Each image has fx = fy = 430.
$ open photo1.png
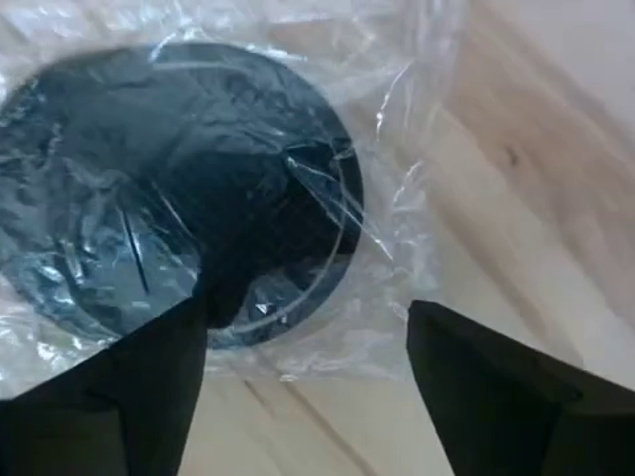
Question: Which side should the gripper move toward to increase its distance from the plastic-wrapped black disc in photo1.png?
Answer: right

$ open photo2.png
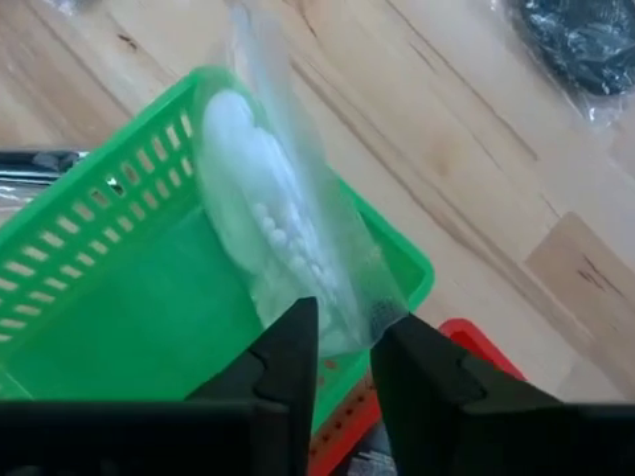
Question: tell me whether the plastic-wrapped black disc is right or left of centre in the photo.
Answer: right

